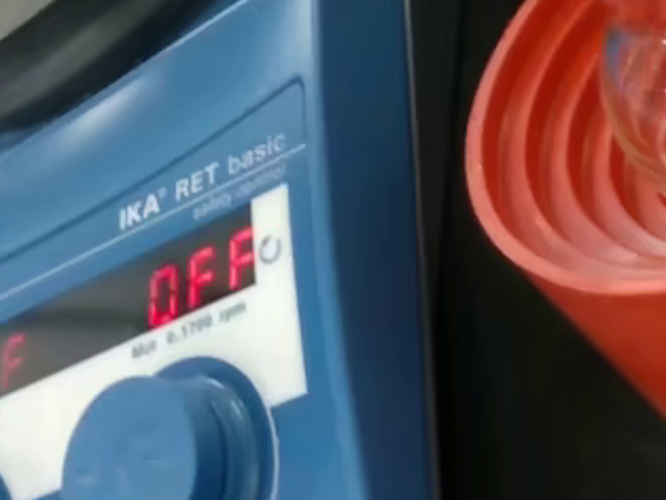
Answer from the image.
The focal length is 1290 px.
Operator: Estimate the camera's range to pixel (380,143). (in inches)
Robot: 9.4 in
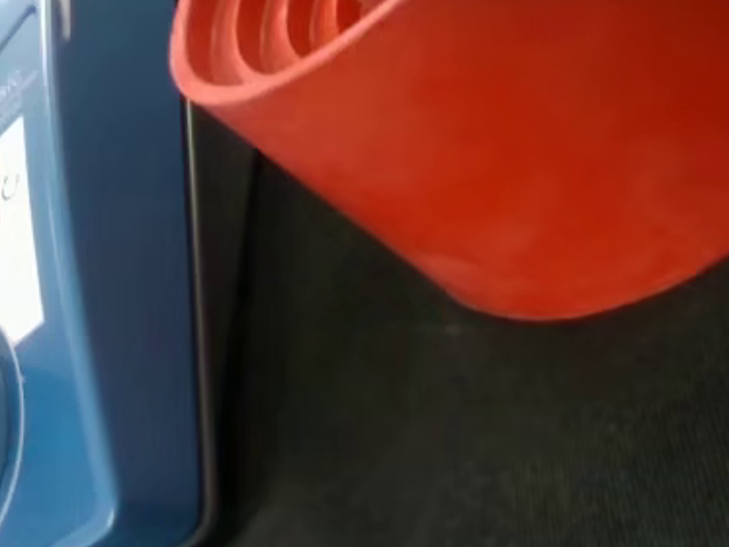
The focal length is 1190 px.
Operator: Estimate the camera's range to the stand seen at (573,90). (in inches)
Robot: 4.8 in
